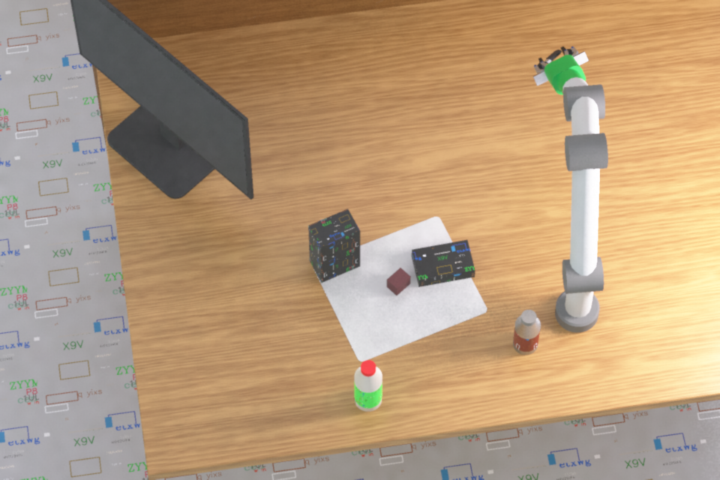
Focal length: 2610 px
Question: What distance separates the block located at x=398, y=281 from the camera?
Answer: Around 5.27m.

Question: Which of these is closer to the viewer: pixel x=103, y=161 or the monitor located at x=169, y=109?
Answer: The monitor located at x=169, y=109.

Question: Estimate the distance between the camera and the bottle located at x=526, y=333.
Answer: Around 5.15m.

